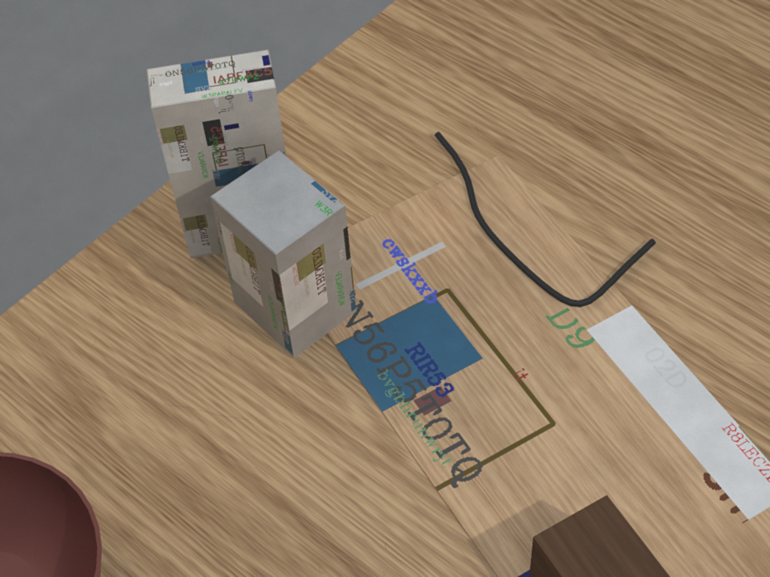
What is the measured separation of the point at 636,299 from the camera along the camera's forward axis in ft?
3.36

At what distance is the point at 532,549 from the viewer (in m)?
0.86

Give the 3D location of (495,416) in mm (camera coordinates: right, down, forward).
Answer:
(80, 93, 965)

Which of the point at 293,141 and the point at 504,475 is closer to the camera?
the point at 504,475

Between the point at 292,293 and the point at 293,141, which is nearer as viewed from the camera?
the point at 292,293

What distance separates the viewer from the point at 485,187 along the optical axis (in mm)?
1096

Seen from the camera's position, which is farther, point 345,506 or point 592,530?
point 345,506

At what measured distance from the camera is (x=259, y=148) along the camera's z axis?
98.2cm

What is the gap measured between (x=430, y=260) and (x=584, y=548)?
0.30 meters

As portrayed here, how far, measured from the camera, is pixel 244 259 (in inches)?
37.71

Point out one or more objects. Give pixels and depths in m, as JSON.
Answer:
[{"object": "box", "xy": [213, 132], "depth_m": 0.960}]

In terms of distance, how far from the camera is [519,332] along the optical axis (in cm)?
100.8

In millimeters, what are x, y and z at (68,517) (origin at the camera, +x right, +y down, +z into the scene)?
(-215, 156, 905)

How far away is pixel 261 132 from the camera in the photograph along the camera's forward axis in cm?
96.9

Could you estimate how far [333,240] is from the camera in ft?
3.09

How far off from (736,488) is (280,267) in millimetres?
350

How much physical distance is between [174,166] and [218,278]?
113 mm

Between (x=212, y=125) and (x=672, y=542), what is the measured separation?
1.418 feet
